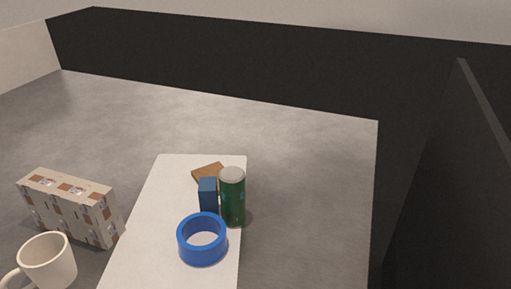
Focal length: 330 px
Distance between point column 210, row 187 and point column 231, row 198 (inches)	2 inches
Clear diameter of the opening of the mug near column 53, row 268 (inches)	3 inches
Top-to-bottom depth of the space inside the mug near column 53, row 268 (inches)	3 inches
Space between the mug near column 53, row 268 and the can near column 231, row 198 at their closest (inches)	11 inches
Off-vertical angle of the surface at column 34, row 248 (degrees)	3 degrees
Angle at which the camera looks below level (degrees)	34 degrees
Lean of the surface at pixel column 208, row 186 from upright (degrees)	90 degrees
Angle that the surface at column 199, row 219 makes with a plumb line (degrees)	0 degrees
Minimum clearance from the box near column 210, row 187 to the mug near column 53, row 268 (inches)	10 inches
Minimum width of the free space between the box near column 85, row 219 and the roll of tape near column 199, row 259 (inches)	5 inches
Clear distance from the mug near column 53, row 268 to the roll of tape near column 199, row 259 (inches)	7 inches
